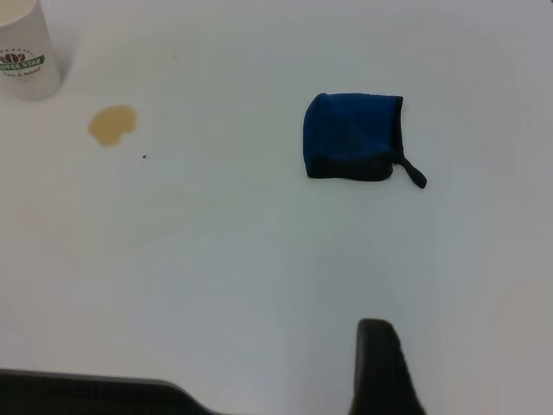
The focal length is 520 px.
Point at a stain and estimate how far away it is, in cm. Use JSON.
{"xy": [113, 126], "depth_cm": 62.3}
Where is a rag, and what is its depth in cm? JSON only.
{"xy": [350, 137], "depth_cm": 60.8}
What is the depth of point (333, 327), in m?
0.496
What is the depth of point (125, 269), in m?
0.527
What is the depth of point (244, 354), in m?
0.483
